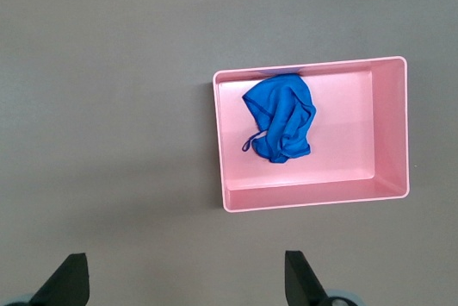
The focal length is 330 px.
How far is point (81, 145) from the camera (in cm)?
66.2
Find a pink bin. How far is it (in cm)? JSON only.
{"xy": [356, 161], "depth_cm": 66.2}
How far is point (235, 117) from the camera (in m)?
0.653
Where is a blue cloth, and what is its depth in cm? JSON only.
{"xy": [281, 109], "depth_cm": 61.0}
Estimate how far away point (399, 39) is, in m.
0.634
